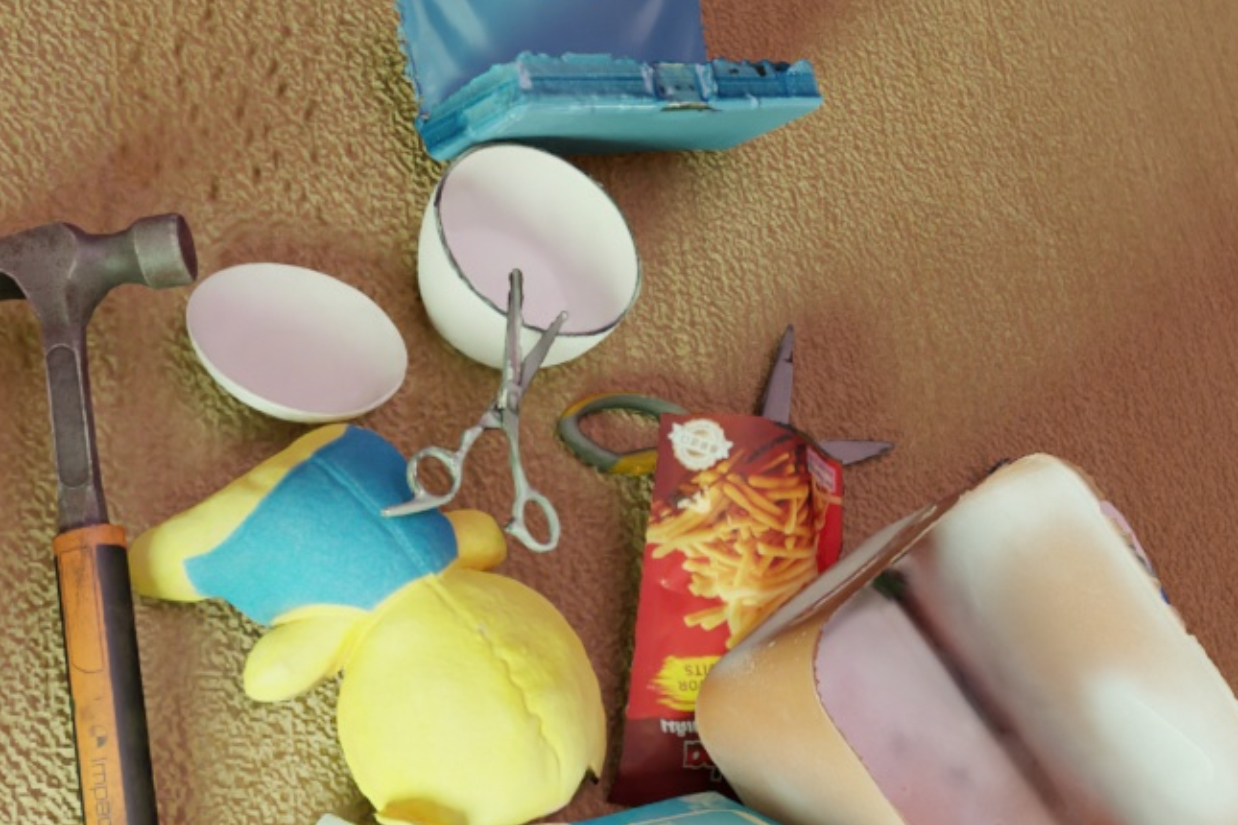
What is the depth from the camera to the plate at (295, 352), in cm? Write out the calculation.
Opposite edges: (185, 307), (405, 380)
Actual size across the view ≈ 11.1 cm
Size in the image = √((405 - 185)² + (380 - 307)²) = 232 px
Focal length ≈ 1760 px
Depth = focal length · actual size / size in the image = 1760 · 11.1 / 232 = 84.2 cm
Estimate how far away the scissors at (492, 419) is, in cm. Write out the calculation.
Opposite edges: (521, 271), (390, 518)
Actual size across the view ≈ 12.9 cm
Size in the image = √((521 - 390)² + (518 - 271)²) = 280 px
Depth = focal length · actual size / size in the image = 1760 · 12.9 / 280 = 81.1 cm
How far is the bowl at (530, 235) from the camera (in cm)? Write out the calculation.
Opposite edges: (499, 143), (497, 368)
Actual size across the view ≈ 11.7 cm
Size in the image = √((499 - 497)² + (368 - 143)²) = 225 px
Depth = focal length · actual size / size in the image = 1760 · 11.7 / 225 = 91.5 cm
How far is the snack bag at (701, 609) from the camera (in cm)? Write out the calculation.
Opposite edges: (756, 414), (706, 789)
Actual size across the view ≈ 19.6 cm
Size in the image = √((756 - 706)² + (789 - 414)²) = 378 px
Depth = focal length · actual size / size in the image = 1760 · 19.6 / 378 = 91.3 cm
